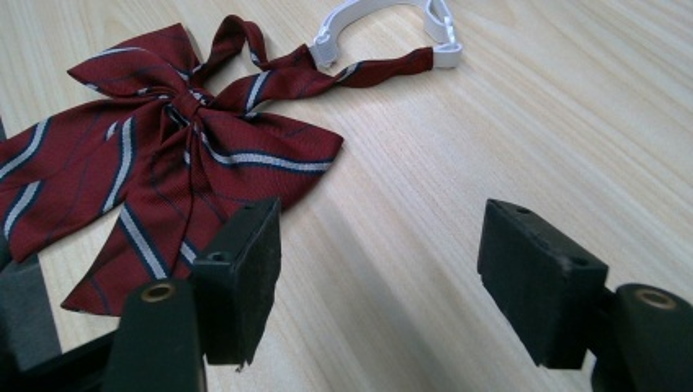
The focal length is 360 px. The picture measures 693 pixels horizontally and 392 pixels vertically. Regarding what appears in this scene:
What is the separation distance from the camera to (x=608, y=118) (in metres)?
0.148

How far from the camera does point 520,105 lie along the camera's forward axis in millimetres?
155

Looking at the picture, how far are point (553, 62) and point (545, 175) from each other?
58mm

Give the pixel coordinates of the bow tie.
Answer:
[162,154]

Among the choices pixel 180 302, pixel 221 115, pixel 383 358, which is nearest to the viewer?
pixel 180 302

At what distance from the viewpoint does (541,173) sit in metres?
0.142

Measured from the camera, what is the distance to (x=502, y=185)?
141mm

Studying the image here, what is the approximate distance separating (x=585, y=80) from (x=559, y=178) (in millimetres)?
52

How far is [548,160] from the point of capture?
144mm

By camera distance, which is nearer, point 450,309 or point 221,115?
point 450,309

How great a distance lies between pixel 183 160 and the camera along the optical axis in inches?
5.94

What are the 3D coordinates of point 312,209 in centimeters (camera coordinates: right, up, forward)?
(-1.3, -0.6, 14.6)

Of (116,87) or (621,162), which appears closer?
(621,162)

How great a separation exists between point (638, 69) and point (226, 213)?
0.618ft

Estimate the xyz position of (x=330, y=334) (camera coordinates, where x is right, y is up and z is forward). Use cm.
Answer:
(-0.5, -4.9, 12.7)

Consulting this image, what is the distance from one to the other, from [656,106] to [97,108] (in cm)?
24.8

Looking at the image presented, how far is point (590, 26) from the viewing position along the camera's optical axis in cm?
16.7

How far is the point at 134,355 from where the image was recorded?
50 millimetres
